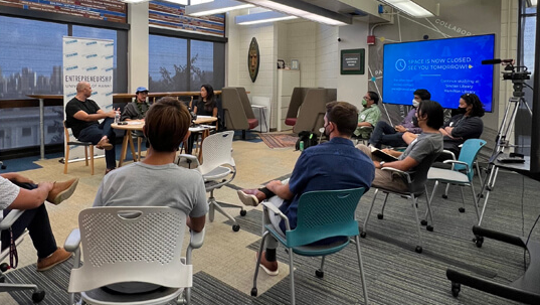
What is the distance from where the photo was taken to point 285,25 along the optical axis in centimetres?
1076

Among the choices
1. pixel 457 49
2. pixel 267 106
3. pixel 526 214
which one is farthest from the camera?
pixel 267 106

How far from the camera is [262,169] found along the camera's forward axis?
238 inches

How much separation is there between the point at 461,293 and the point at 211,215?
205cm

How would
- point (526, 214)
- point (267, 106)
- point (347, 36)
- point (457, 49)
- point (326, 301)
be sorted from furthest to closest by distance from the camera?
1. point (267, 106)
2. point (347, 36)
3. point (457, 49)
4. point (526, 214)
5. point (326, 301)

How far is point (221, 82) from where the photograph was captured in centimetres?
1006

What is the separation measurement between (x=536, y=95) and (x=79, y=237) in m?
2.29

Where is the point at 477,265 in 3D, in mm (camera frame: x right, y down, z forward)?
(1449, 791, 3039)

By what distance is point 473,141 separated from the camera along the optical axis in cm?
397

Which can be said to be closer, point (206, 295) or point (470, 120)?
point (206, 295)

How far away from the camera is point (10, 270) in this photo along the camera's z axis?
8.67ft

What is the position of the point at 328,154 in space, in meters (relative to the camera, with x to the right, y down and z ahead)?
(0.31, 0.01, 2.25)

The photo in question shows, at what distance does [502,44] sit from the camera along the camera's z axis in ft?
21.5

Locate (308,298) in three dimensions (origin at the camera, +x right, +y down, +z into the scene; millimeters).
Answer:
(221, 853, 2469)

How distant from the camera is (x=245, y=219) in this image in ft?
12.6

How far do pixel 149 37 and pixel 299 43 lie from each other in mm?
4121

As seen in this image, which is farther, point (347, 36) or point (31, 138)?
point (347, 36)

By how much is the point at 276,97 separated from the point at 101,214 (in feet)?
29.0

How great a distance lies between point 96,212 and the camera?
4.73 feet

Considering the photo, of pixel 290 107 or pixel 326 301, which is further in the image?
pixel 290 107

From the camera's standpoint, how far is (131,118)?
20.6 ft

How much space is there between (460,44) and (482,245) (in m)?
3.98

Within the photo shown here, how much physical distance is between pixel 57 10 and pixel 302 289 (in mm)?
6065
